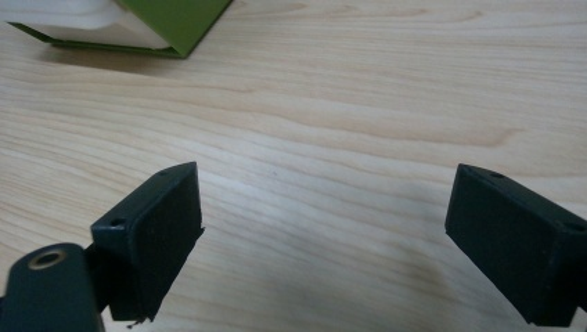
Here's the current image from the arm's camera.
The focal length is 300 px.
what's the real distance the spot at pixel (169, 179) to the spot at pixel (334, 129)
a: 0.096 meters
b: 0.052 meters
Answer:
a
what's the real distance the spot at pixel (561, 64) to the spot at pixel (103, 46)
a: 0.290 meters
b: 0.089 meters
c: 0.160 meters
Answer:
a
what's the real distance the spot at pixel (332, 264) to the spot at pixel (80, 233)
a: 0.056 meters
b: 0.115 meters
Answer:
b
what depth is the spot at pixel (332, 264) at
a: 0.114 meters
b: 0.081 meters
Answer:
a
How far back from the lens is the spot at pixel (561, 64)?
a: 0.154 meters
b: 0.093 meters
c: 0.253 meters
d: 0.057 meters
Answer:
a
